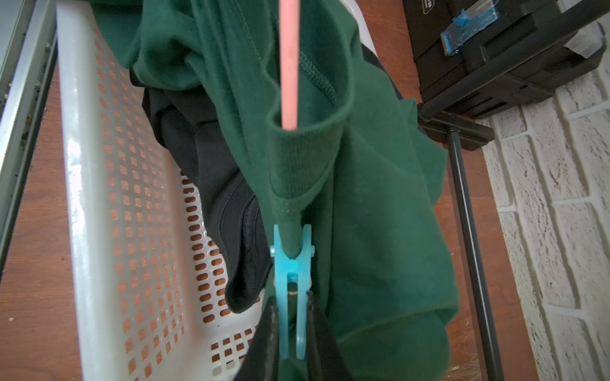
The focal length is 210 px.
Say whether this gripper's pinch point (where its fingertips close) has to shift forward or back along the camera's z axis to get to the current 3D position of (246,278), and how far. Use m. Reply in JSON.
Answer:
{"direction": "forward", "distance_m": 0.087}

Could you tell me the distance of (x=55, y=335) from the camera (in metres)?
0.179

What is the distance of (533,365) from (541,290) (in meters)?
0.120

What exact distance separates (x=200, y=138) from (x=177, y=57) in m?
0.051

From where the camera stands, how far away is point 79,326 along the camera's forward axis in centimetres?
10.9

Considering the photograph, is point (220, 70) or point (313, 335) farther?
point (220, 70)

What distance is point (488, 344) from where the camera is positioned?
0.309 meters

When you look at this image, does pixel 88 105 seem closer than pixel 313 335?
No

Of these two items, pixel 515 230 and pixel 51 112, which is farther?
pixel 515 230

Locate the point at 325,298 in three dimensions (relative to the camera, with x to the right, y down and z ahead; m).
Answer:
(0.016, 0.055, 0.113)

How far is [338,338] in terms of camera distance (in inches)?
4.77

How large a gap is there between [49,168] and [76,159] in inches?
4.81

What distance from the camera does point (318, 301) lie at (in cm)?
8.3

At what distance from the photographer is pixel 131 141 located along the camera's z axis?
0.559ft

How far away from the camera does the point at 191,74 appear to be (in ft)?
0.463

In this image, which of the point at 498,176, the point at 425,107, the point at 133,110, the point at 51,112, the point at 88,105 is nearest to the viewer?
the point at 88,105

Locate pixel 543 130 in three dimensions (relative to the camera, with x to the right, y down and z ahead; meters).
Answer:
(0.457, -0.095, 0.392)

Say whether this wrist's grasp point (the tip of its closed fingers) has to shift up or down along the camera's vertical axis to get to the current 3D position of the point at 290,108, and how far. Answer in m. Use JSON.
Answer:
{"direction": "up", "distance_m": 0.071}

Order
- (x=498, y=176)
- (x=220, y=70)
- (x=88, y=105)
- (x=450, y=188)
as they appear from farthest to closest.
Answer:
(x=498, y=176), (x=450, y=188), (x=88, y=105), (x=220, y=70)

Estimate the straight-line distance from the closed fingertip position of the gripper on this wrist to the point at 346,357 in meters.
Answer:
0.059

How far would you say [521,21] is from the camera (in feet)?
0.937

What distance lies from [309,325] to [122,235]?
0.140m

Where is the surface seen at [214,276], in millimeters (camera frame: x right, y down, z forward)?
(-82, 85, 220)

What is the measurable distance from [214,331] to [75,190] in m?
0.162

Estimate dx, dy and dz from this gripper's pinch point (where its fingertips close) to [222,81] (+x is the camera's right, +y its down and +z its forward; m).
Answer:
(-0.038, -0.103, 0.018)

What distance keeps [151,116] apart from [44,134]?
12.0cm

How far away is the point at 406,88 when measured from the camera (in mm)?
410
